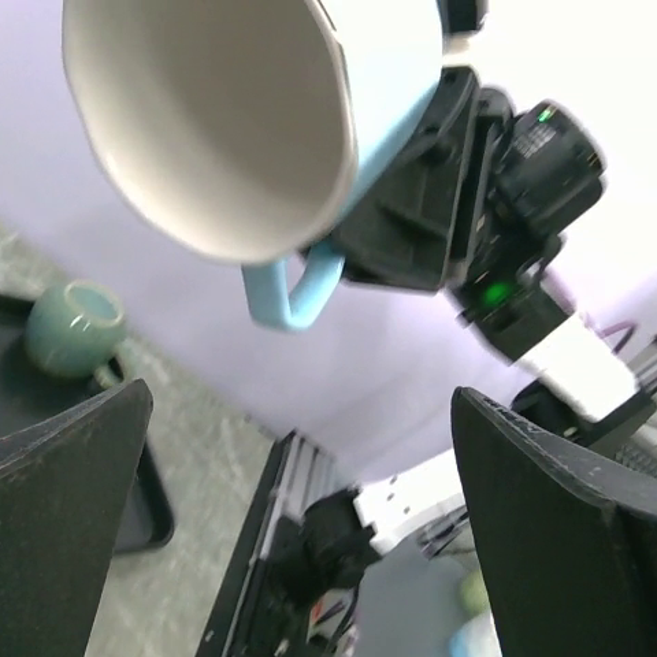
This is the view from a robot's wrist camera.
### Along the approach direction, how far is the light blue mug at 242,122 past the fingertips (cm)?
For the fingertips to be even with the light blue mug at 242,122, the arm must advance 7 centimeters.

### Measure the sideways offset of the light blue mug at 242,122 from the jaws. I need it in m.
Laterally, the light blue mug at 242,122 lies away from the gripper tips by 0.02 meters left.

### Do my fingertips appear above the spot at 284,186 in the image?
No.

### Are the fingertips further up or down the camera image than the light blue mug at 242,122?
In the camera image, the fingertips appear further down.

